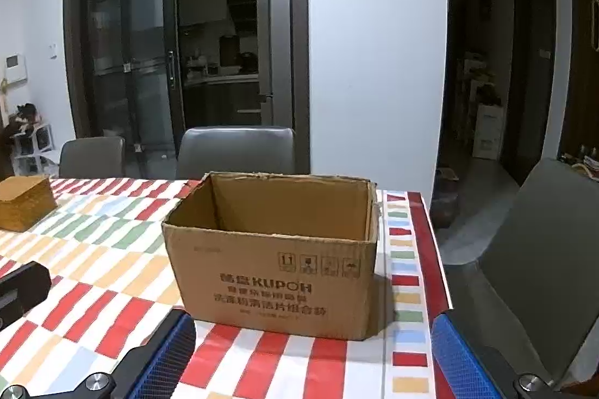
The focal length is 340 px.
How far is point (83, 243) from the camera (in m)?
0.574
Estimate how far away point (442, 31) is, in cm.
117.7
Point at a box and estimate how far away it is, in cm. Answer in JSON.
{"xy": [264, 251], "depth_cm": 32.8}
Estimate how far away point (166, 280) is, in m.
0.485
